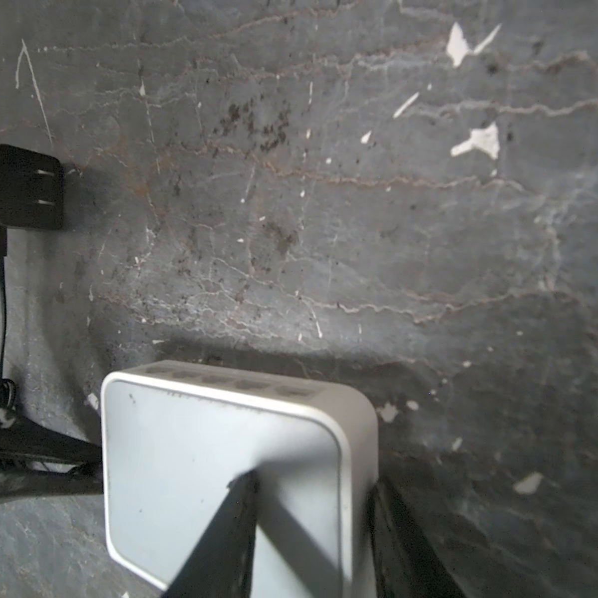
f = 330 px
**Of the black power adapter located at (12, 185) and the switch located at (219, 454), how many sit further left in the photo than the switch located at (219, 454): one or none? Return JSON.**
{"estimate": "one"}

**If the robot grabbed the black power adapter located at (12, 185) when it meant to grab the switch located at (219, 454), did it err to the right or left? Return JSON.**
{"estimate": "left"}

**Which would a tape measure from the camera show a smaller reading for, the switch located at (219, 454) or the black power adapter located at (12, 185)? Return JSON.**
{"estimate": "the switch"}

